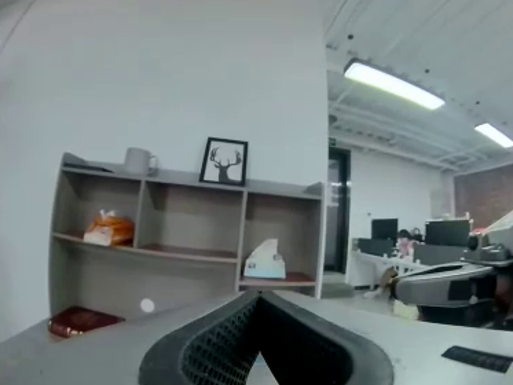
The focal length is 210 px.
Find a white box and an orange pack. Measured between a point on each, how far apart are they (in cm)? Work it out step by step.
White box: at (263, 261), depth ≈ 65.2 cm
Orange pack: at (105, 231), depth ≈ 52.8 cm
Gap across the image ≈ 47.9 cm
Depth gap = 65.2 - 52.8 = 12.4 cm
Total distance = √(gap across the image² + depth gap²) = √(47.9² + 12.4²) = 49.5 cm
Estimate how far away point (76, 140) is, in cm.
68.1
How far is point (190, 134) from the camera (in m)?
0.756
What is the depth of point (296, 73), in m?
0.868
